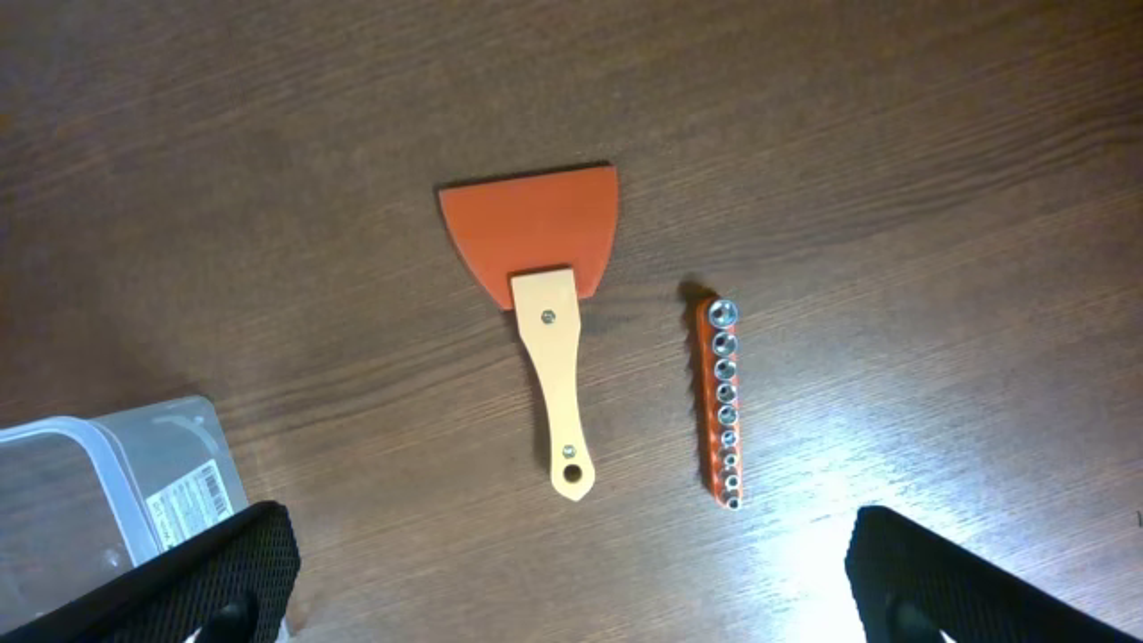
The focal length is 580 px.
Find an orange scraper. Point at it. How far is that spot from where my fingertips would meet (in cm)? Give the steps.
Where the fingertips would meet: at (565, 532), depth ≈ 9.5 cm
Orange scraper: at (533, 222), depth ≈ 31.9 cm
Ahead = object depth - fingertip depth = 31.9 - 9.5 = 22.4 cm
Right of the fingertips ≈ -1.8 cm
Down from the fingertips ≈ -8.8 cm
Total distance = √(ahead² + right² + down²) = √(22.4² + (-1.8)² + (-8.8)²) = 24.1 cm
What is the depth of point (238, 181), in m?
0.322
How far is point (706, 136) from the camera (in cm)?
32.7
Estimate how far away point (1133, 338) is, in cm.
34.3
